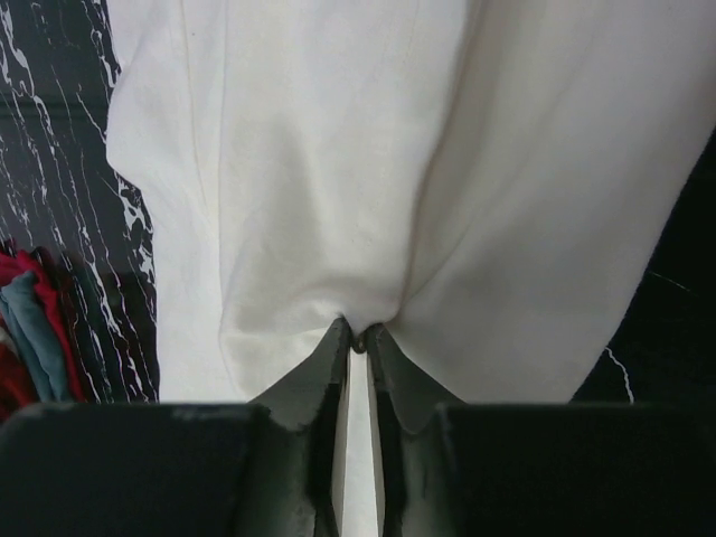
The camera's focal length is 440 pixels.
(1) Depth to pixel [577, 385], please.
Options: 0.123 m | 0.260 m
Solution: 0.123 m
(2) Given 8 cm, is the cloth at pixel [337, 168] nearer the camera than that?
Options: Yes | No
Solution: No
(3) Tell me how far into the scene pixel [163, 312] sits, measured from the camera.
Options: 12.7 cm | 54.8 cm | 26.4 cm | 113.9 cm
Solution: 26.4 cm
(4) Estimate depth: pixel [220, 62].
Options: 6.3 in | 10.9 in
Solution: 6.3 in
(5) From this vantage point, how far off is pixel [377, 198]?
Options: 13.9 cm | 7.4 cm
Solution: 13.9 cm
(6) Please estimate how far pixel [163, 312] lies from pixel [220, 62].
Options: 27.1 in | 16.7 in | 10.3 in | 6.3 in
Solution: 6.3 in
